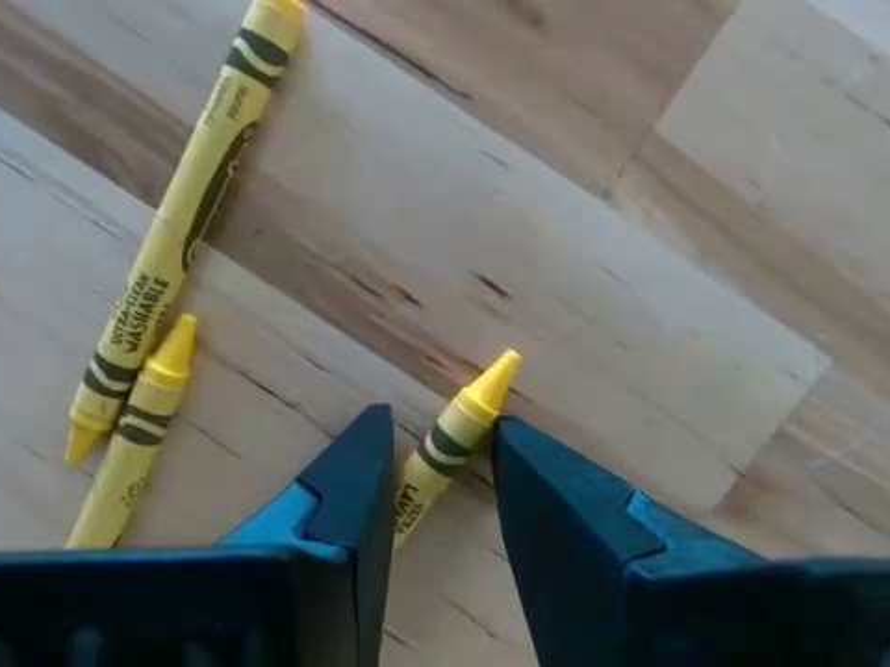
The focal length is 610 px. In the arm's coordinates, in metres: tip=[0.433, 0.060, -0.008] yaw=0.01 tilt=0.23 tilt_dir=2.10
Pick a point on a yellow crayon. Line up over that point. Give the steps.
Yellow crayon: at (449, 440)
Spot straight below the gripper: (458, 436)
Offset right in the image ≈ -0.001 m
Offset up in the image ≈ 0.000 m
Image right, in the arm's axes = (cos(yaw), sin(yaw)) = (cos(0.01), sin(0.01)) = (1.000, 0.010)
Image up, in the arm's axes = (-sin(yaw), cos(yaw)) = (-0.010, 1.000)
Move = offset right · image right + offset up · image up = -0.001 · (1.000, 0.010) + 0.000 · (-0.010, 1.000) = (-0.001, 0.000) m
New position = tip + move = (0.433, 0.060) + (-0.001, 0.000) = (0.432, 0.060) m
Length of the move = √((-0.001)² + 0.000²) = 0.001 m
Lined up to begin with (within 0.02 m)? 0.001 < 0.02, so yes
